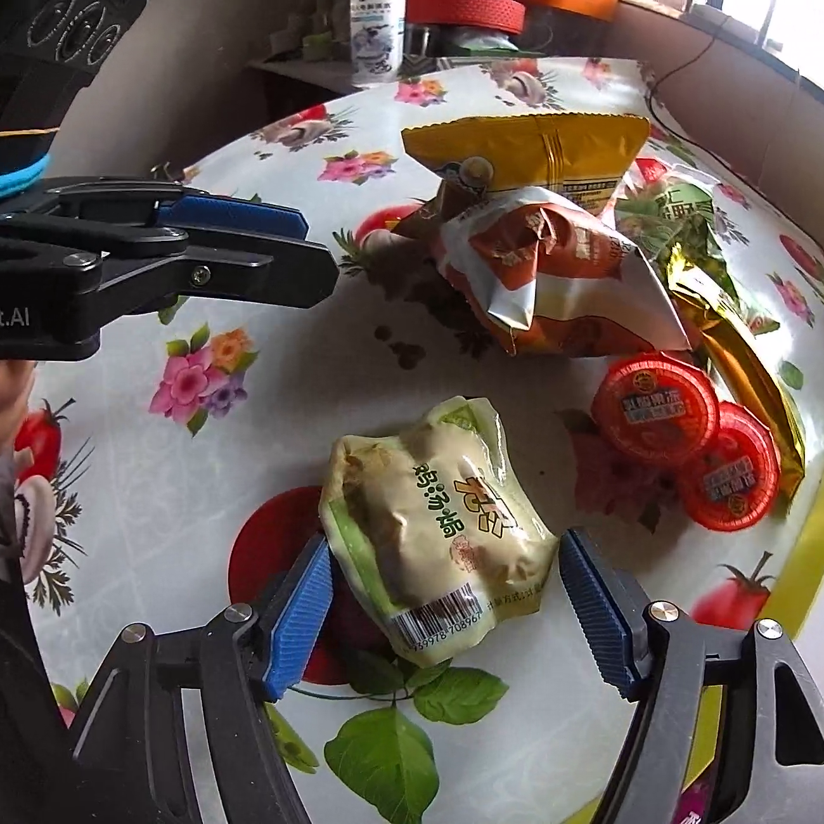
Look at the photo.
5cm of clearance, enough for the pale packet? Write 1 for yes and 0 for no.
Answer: 0
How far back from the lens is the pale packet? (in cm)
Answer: About 10.7cm.
